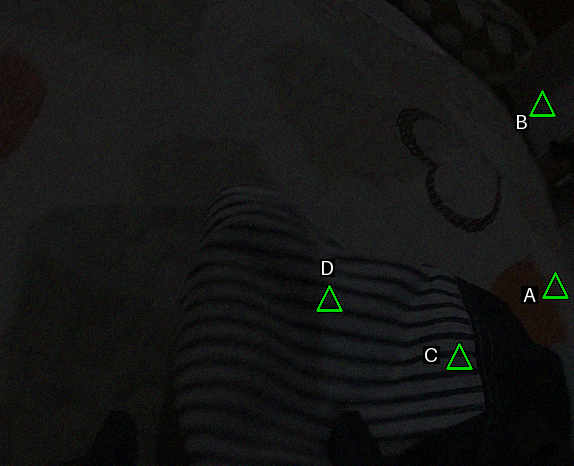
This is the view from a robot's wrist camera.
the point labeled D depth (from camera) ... 13.3 centimetres.
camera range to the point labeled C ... 13.9 centimetres.
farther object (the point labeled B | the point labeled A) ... The point labeled B.
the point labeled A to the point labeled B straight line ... 267.3 centimetres.
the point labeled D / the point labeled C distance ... 5.2 centimetres.
